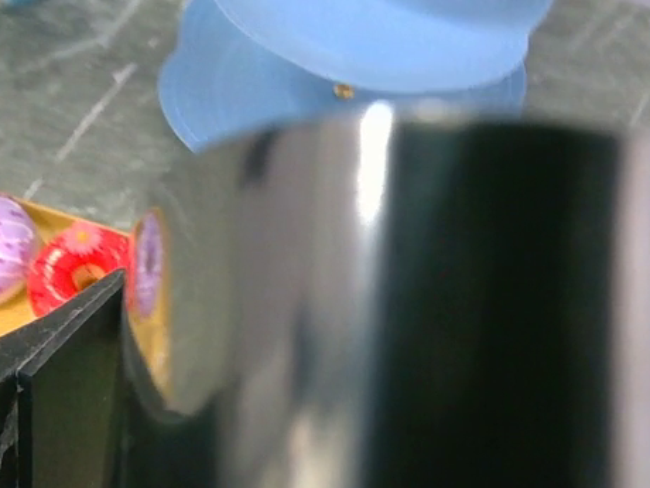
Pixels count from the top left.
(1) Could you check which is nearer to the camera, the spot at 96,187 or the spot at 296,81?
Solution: The spot at 96,187.
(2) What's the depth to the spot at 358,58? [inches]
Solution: 12.7 inches.
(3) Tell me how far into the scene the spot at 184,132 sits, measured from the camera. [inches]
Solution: 15.5 inches.
